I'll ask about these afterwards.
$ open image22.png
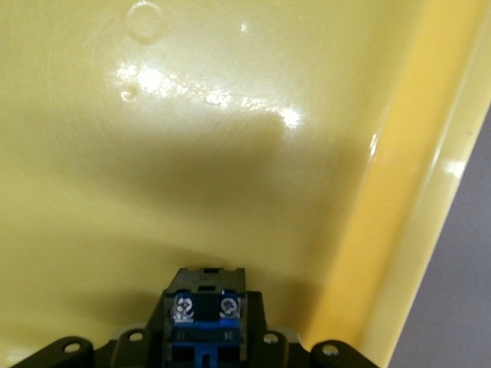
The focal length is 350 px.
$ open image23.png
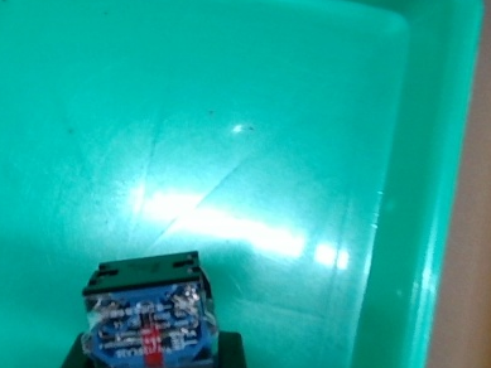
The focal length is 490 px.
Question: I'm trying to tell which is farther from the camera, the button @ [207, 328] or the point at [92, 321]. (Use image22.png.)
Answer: The point at [92, 321].

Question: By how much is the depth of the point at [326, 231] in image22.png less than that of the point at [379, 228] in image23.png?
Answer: 0.066 metres.

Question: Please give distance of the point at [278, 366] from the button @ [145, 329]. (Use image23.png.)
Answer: 0.096 metres.

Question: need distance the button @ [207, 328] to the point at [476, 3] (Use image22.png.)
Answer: 0.152 metres.

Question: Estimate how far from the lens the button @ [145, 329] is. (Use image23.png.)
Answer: 0.135 metres.

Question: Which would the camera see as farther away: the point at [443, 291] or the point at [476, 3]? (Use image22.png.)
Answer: The point at [443, 291].

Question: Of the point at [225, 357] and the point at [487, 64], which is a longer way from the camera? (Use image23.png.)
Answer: The point at [487, 64].

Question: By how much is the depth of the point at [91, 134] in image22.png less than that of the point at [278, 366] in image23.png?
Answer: 0.066 metres.

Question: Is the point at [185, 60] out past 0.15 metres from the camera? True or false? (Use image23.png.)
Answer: True.

